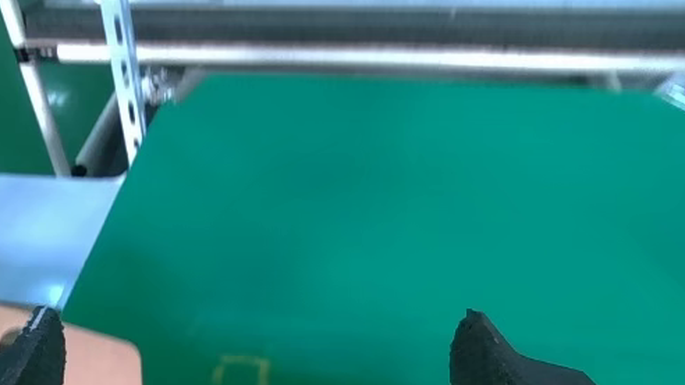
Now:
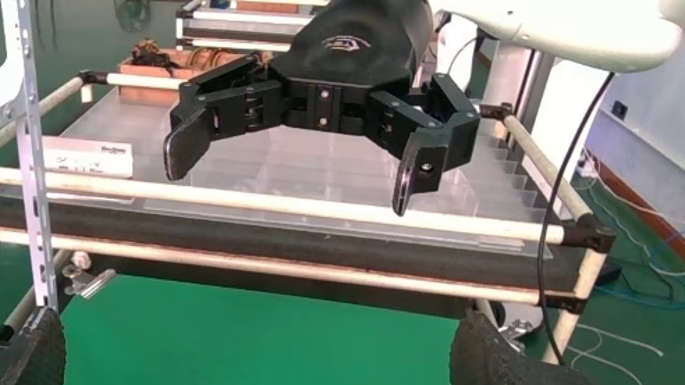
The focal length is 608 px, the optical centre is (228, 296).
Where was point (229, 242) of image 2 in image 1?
[330, 31]
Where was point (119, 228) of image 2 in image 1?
[198, 27]
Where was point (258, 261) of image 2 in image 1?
[366, 52]
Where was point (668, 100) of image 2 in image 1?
out of view
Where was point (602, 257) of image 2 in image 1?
out of view
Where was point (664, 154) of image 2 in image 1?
out of view
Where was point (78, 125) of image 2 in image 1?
out of view
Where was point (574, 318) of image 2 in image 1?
out of view
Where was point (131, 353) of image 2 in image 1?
[245, 154]
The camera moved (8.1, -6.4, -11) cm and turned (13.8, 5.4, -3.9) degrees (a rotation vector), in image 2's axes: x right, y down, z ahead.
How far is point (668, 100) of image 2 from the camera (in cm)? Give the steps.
Match in image 1: out of view, so can't triangulate
Estimated depth ≈ 269.8 cm
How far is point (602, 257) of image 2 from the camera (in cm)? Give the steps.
Match in image 1: out of view, so can't triangulate
Estimated depth ≈ 93.0 cm
